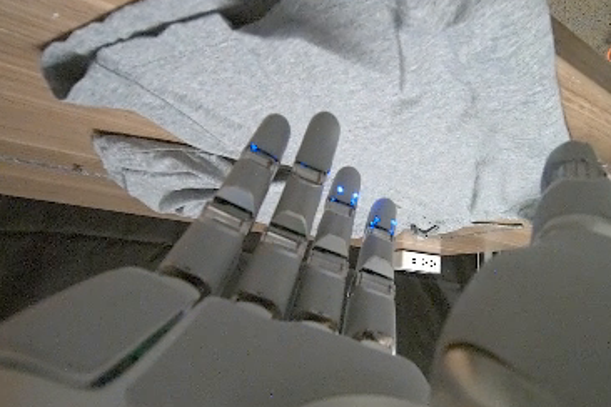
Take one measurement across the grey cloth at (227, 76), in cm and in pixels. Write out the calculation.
Actual size: about 29.8 cm
Opposite edges: (47, 76), (555, 76)
Size in the image = 555 - 47 = 508 px
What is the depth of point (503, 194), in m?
0.41
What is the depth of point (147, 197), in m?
0.51
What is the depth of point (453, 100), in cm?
24.1
